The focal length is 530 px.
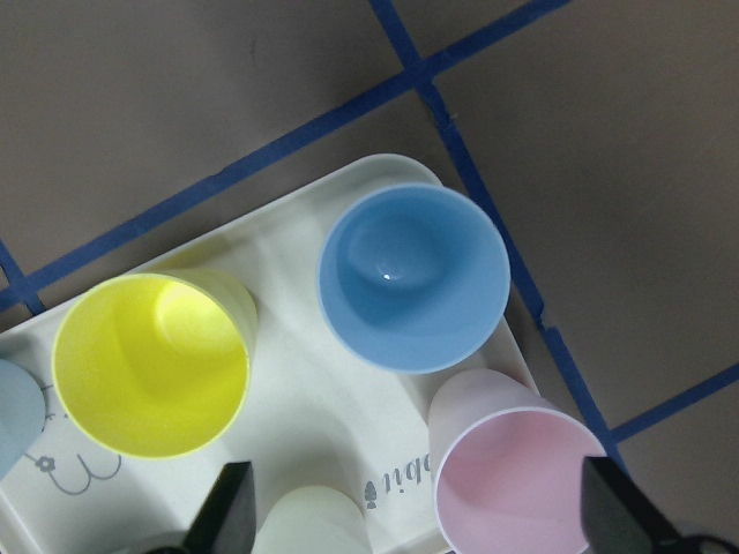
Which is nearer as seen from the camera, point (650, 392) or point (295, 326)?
point (295, 326)

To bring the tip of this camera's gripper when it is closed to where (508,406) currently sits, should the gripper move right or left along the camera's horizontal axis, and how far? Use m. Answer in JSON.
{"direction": "right", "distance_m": 0.044}

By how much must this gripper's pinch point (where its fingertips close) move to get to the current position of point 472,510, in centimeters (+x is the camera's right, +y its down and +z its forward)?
(3.4, 5.2, 9.0)

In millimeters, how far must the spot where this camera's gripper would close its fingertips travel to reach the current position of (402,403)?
134

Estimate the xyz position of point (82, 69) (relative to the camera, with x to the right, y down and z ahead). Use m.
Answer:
(-0.143, -0.101, 0.260)

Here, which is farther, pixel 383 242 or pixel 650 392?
pixel 650 392

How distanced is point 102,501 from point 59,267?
0.129 meters

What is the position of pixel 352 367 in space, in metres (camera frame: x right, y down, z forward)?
(-0.012, 0.049, 0.288)

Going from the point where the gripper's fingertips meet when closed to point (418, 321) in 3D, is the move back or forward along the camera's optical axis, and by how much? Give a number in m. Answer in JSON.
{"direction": "forward", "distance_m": 0.099}

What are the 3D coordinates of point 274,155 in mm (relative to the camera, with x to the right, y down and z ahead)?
(-51, -61, 271)

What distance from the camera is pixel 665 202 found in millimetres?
286

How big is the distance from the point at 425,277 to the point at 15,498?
0.822 ft

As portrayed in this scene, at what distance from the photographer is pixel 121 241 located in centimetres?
27.3

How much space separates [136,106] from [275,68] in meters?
0.071

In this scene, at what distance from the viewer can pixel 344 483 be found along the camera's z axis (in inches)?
11.81

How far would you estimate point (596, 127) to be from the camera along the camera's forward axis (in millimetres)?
278

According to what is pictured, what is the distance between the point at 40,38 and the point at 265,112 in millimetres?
112

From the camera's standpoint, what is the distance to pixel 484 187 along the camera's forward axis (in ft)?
0.917

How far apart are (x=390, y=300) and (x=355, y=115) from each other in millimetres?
95

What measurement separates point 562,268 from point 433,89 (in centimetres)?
11.7

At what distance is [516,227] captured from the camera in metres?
0.284

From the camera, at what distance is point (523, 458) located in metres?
0.277

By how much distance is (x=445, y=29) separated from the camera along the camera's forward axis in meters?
0.267

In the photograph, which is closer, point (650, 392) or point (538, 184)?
point (538, 184)

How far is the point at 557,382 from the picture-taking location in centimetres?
30.0
